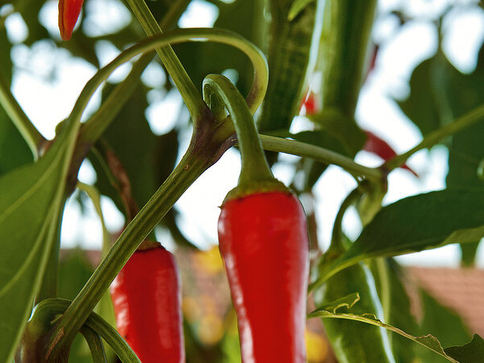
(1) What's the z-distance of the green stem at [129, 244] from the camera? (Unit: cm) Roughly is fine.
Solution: 31 centimetres.
